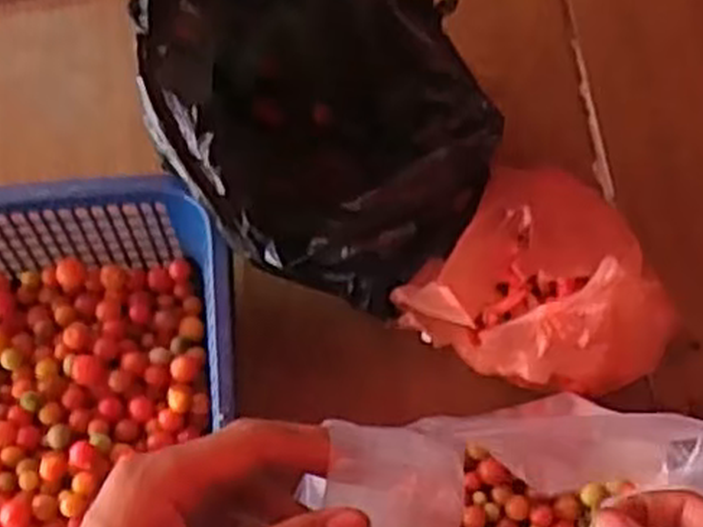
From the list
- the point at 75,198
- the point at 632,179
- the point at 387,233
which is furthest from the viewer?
the point at 632,179

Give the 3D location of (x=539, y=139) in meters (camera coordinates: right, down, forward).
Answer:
(0.144, -0.094, 0.733)

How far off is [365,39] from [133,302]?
253mm

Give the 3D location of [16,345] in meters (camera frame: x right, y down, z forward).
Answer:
(-0.234, 0.057, 0.651)

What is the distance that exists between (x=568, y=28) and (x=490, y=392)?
301 millimetres

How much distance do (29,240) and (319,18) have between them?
0.262 meters

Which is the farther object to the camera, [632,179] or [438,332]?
[632,179]

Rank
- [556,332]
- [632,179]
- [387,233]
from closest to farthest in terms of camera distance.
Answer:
[556,332], [387,233], [632,179]

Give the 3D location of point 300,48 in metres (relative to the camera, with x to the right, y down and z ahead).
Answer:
(-0.038, -0.160, 0.715)

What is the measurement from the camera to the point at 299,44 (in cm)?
71.3

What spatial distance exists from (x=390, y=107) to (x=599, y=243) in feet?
0.617

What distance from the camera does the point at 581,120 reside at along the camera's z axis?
731mm

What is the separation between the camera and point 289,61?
722mm

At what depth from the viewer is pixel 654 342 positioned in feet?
2.077

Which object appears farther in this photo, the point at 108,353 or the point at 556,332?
the point at 108,353

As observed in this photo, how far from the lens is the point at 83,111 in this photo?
0.785 m

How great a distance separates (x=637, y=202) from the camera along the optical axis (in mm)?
703

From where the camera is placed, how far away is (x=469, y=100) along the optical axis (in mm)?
621

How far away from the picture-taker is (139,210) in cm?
64.4

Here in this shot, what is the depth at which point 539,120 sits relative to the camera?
0.738 metres

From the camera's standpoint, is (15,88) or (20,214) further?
(15,88)

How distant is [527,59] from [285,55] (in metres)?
0.192

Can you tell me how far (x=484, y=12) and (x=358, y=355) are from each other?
29.9 cm
